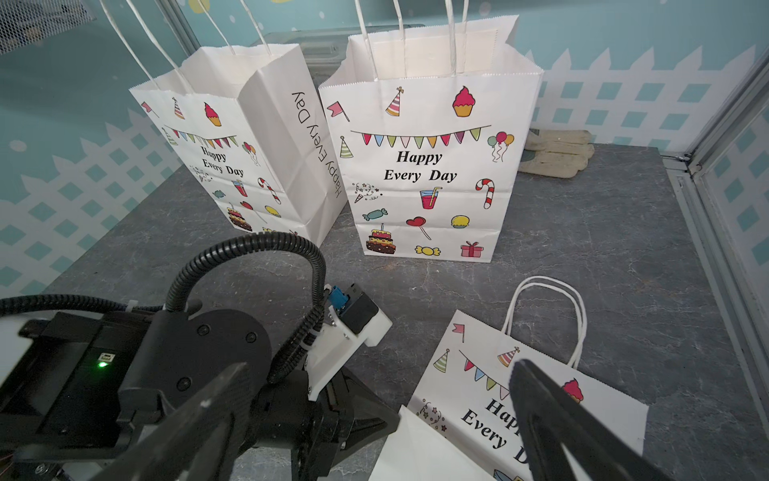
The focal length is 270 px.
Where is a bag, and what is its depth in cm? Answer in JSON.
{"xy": [236, 111], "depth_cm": 31.0}
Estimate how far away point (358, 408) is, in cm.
24.7
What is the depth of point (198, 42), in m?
0.765
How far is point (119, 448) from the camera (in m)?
0.161
